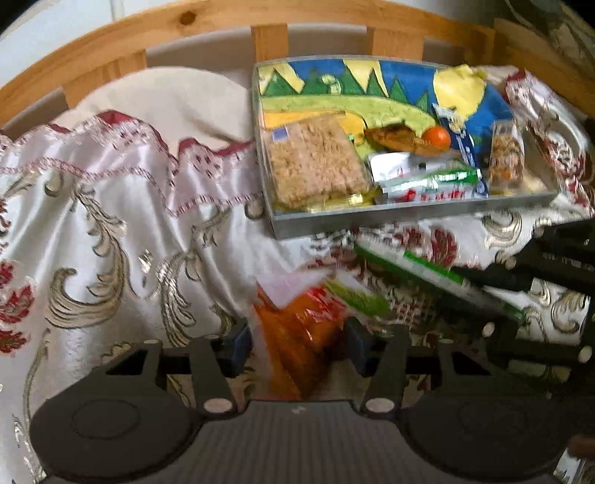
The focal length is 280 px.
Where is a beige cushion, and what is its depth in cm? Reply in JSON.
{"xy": [178, 97], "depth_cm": 25.4}
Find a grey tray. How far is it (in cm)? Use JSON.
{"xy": [409, 216], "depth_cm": 21.9}
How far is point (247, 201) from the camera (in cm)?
23.6
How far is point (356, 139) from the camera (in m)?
0.271
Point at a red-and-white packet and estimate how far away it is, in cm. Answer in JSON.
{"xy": [427, 182], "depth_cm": 20.0}
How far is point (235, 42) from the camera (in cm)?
27.0
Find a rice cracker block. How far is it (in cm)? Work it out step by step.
Position in the image: (316, 164)
Edges: (271, 171), (355, 150)
Size in pixels = √((355 - 271)² + (171 - 150)²) = 87 px
True size ≈ 7.4 cm
Distance = focal length · true size / size in pixels = 280 · 7.4 / 87 = 23.8 cm
